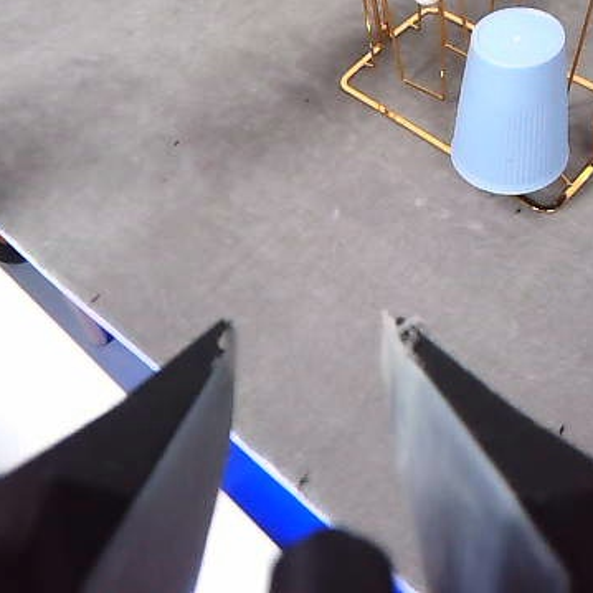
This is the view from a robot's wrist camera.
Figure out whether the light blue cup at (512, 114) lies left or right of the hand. right
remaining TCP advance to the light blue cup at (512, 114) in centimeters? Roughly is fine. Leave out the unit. 34
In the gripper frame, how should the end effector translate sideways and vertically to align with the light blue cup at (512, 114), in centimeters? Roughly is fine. right 12, down 5
